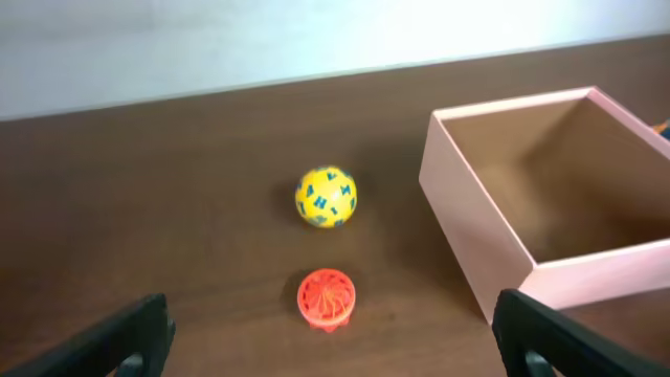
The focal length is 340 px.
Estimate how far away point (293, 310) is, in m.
0.321
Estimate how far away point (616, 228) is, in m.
0.360
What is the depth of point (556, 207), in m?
0.382
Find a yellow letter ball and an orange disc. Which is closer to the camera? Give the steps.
Yellow letter ball: at (327, 187), depth ≈ 33.9 cm
Orange disc: at (327, 292), depth ≈ 30.2 cm
Comparison: 30.2 < 33.9
Answer: orange disc
